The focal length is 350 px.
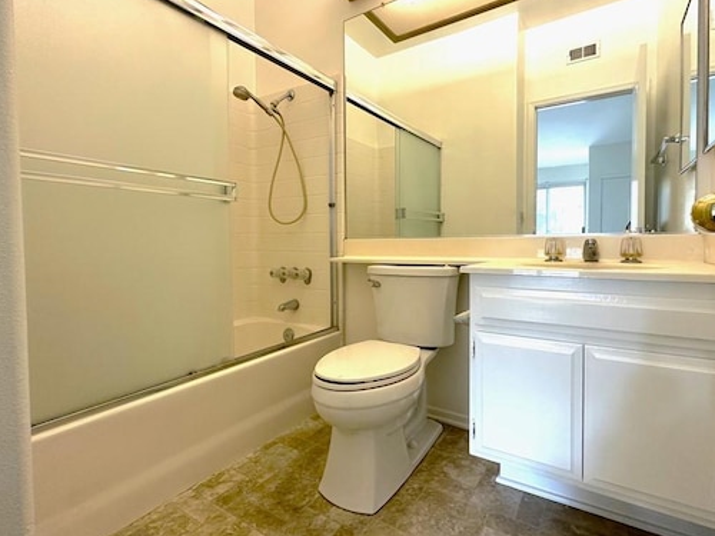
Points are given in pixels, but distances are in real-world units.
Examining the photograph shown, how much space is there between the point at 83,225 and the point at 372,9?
1.71 m

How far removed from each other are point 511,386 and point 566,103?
121cm

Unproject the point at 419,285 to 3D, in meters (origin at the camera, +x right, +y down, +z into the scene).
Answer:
(0.28, 0.07, 1.54)

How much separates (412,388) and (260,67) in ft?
6.82

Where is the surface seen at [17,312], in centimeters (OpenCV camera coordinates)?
(-35, 4, 40)

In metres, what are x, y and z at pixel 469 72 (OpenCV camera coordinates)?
(0.57, -0.99, 1.69)

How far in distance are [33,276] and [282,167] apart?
4.63 feet

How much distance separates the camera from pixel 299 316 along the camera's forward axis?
226 centimetres

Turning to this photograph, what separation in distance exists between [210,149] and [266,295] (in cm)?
109

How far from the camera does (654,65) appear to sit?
1.28 m

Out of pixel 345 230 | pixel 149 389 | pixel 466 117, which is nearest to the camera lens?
pixel 149 389

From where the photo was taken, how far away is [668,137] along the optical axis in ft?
4.16

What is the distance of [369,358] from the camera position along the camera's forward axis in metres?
1.36

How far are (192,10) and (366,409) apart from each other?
1.71 meters

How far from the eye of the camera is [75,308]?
125 centimetres

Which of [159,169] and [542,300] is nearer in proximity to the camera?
[542,300]

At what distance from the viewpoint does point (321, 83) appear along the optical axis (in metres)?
2.00

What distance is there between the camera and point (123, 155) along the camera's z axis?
1.34 m

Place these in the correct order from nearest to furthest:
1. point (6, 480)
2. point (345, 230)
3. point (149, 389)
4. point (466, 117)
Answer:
1. point (6, 480)
2. point (149, 389)
3. point (466, 117)
4. point (345, 230)

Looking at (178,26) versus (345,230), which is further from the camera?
(345,230)

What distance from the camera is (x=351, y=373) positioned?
1222mm

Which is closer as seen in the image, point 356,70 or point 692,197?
point 692,197

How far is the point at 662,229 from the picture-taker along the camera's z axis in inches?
48.9
